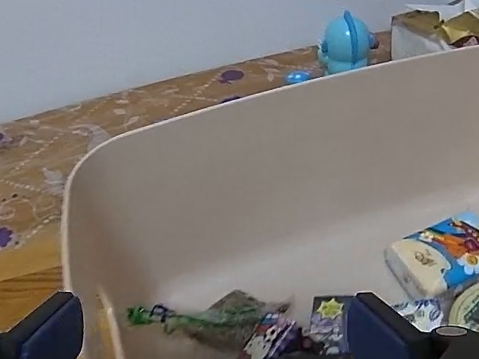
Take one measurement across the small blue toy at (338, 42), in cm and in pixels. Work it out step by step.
Real size ≈ 5.1 cm
Endpoints: (319, 47), (372, 34)
Size in pixels = √((372 − 319)² + (47 − 34)²) = 55 px
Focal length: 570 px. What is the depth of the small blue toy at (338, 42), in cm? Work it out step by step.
Depth = focal length × real size / size in pixels = 570 × 5.1 / 55 = 52.9 cm
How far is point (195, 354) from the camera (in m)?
0.309
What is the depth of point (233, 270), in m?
0.354
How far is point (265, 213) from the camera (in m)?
0.345
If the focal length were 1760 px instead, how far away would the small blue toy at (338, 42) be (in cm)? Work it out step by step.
Depth = focal length × real size / size in pixels = 1760 × 5.1 / 55 = 163.2 cm
